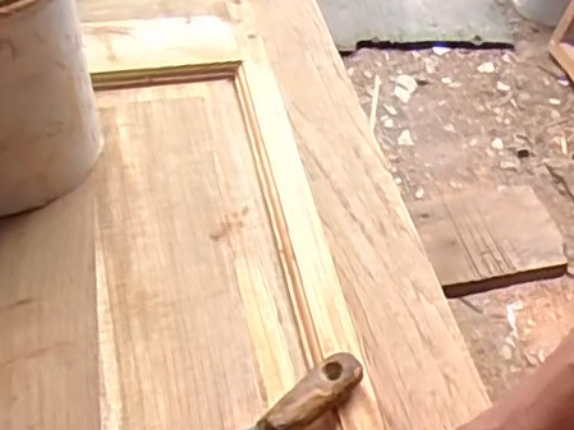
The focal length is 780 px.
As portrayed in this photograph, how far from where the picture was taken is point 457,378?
548 mm

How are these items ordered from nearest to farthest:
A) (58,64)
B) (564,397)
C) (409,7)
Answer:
1. (564,397)
2. (58,64)
3. (409,7)

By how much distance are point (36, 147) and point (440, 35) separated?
74.98 inches

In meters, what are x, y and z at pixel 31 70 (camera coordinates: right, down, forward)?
(-0.187, -0.108, 0.603)

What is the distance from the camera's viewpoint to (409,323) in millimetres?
581

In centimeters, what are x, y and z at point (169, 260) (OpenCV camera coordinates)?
(-9.0, 3.5, 63.2)

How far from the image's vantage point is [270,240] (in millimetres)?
659

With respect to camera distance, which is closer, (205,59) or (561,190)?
(205,59)

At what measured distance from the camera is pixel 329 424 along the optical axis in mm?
524

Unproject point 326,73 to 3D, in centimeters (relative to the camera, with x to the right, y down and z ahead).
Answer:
(4.2, -14.6, 80.4)

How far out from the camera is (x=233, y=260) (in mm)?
632

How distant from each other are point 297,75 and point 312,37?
8.8 cm

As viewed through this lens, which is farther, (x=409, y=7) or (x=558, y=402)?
(x=409, y=7)

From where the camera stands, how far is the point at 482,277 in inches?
25.94

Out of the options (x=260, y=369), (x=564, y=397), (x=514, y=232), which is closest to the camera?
(x=564, y=397)

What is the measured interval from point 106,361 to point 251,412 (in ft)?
0.36

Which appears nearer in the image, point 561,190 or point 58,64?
point 58,64

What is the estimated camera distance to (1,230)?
667 millimetres

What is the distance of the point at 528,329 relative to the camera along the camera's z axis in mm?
1574

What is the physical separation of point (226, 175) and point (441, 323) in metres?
0.24

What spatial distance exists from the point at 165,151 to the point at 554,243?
1.184 ft

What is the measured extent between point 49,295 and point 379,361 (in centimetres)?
25.1

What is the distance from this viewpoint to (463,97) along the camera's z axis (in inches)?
84.35
